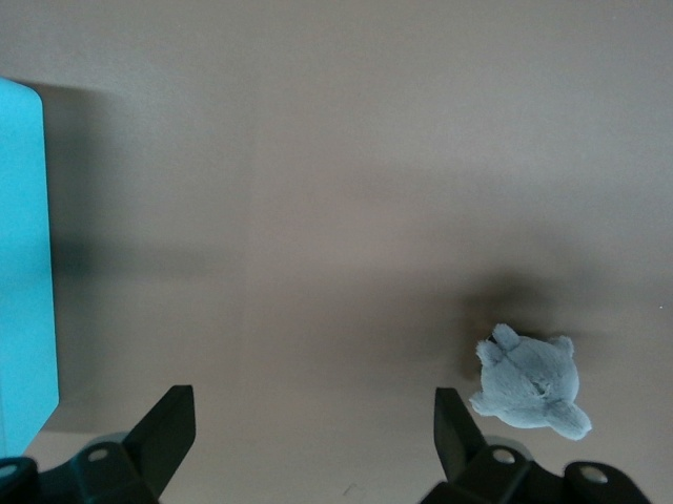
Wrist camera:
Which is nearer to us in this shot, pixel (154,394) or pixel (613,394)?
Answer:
pixel (154,394)
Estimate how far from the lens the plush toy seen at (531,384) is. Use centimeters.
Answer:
38.1 centimetres
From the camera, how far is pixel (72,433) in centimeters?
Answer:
41.3 centimetres
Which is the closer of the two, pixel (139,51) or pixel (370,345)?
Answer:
pixel (139,51)
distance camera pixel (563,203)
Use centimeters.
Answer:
40.2 centimetres
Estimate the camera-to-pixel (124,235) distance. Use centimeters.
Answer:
36.6 centimetres
